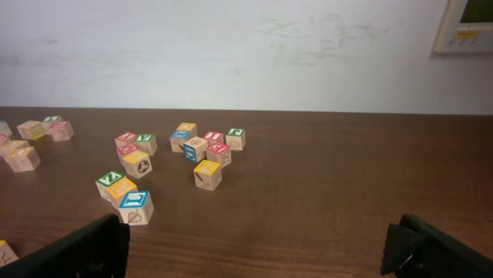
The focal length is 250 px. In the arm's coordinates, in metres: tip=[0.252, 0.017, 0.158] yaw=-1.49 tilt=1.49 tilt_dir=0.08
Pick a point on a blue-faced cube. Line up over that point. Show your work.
Blue-faced cube: pixel (135, 208)
Spot straight below the gripper: below the image
Offset right in the image ≈ -0.138 m
Offset up in the image ≈ 0.157 m
Image right, in the arm's axes = (cos(yaw), sin(yaw)) = (cos(-1.49), sin(-1.49)) = (0.081, -0.997)
Image up, in the arm's axes = (-sin(yaw), cos(yaw)) = (0.997, 0.081)
Move = offset right × image right + offset up × image up = -0.138 × (0.081, -0.997) + 0.157 × (0.997, 0.081) = (0.145, 0.150) m
New position = tip + move = (0.252, 0.017) + (0.145, 0.150) = (0.397, 0.167) m
Length of the move = √(0.145² + 0.150²) = 0.209 m
Lined up already (within 0.02 m)? 0.209 ≥ 0.02, so no
